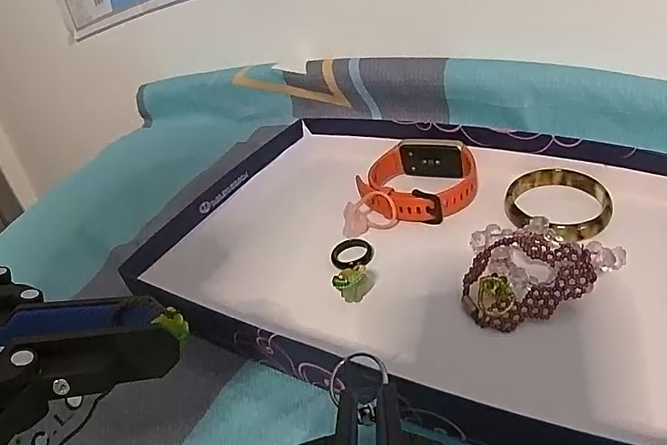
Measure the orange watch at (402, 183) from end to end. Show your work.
Actual span: about 7.1 cm
Opposite edges: (356, 183), (477, 183)
Span in the image = 477 - 356 = 121 px
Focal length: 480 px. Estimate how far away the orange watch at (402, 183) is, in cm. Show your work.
Distance from the camera = focal length * actual span / span in the image = 480 * 7.1 / 121 = 28.2 cm
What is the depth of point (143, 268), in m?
0.259
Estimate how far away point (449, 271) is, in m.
0.235
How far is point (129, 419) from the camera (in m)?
0.206
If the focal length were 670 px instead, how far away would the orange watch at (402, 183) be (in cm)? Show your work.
Distance from the camera = focal length * actual span / span in the image = 670 * 7.1 / 121 = 39.3 cm
